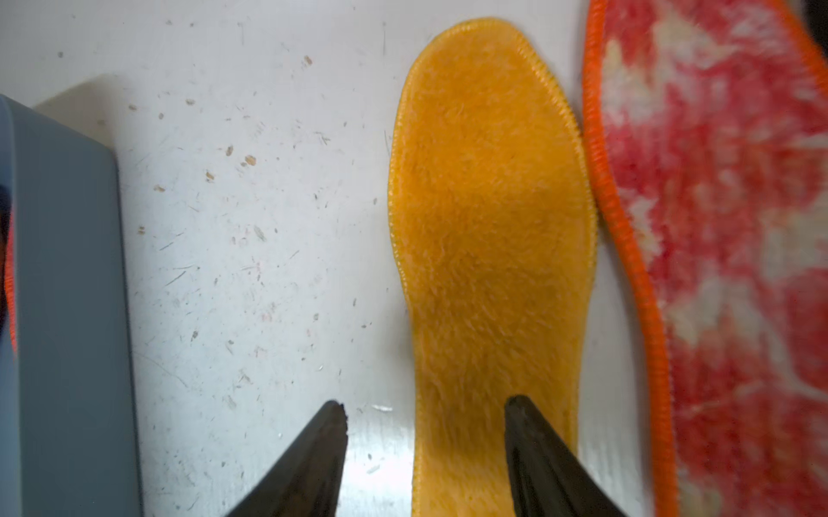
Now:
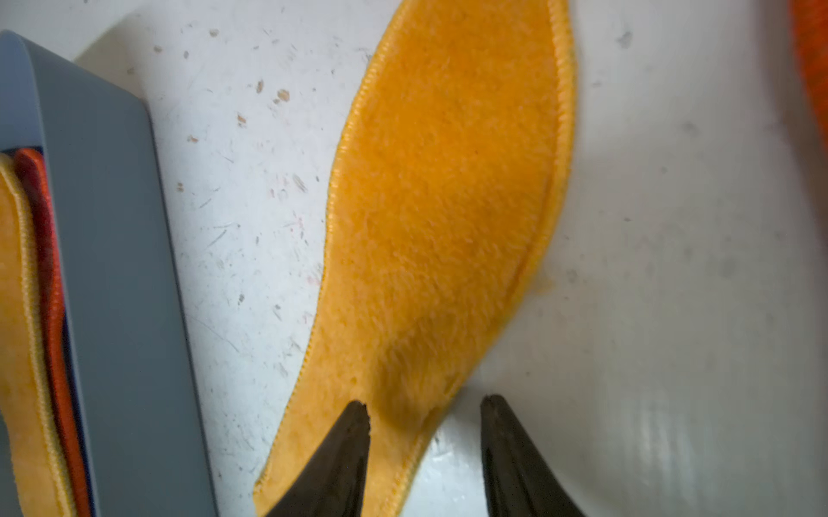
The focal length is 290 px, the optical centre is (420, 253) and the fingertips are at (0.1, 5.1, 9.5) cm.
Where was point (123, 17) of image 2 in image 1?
[99, 75]
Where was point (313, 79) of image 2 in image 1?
[277, 150]
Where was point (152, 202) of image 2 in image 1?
[111, 243]
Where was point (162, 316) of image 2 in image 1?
[110, 353]
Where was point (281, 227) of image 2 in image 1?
[239, 270]
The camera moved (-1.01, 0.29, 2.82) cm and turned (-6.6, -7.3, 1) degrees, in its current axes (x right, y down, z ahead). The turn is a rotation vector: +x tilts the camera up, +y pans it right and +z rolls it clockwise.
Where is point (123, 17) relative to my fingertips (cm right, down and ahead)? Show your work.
In image 1: (99, 75)
Lens distortion: small
Corrected for the turn = (99, 75) rotated by (6.6, 7.3, -1) degrees = (149, 57)
Parallax in y = 57 − 17 = 40 px
Pixels from centre = 57 − 253 = -196 px
Depth = (focal length × move down − pixels from centre × move ahead) / parallax = (290 × 0.29 − (-196) × 2.82) / 40 = (84.1 − (-552.72)) / 40 = 636.82 / 40 = 15.9 cm
Right of the camera ≈ -16.4 cm
Down from the camera ≈ -12.1 cm
Offset = (right, down, depth) − fingertips = (-16.4, -12.1, 15.9) − (0.1, 5.1, 9.5) = (-16.5, -17.2, 6.4) cm
Between the fingers? no
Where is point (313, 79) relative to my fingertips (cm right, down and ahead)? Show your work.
In image 1: (277, 150)
Lens distortion: small, but non-square pixels can throw off triangulation
Depth ≈ 12.0 cm
Right of the camera ≈ -4.5 cm
Down from the camera ≈ -6.7 cm
Offset = (right, down, depth) − fingertips = (-4.5, -6.7, 12.0) − (0.1, 5.1, 9.5) = (-4.6, -11.8, 2.5) cm
Between the fingers? no
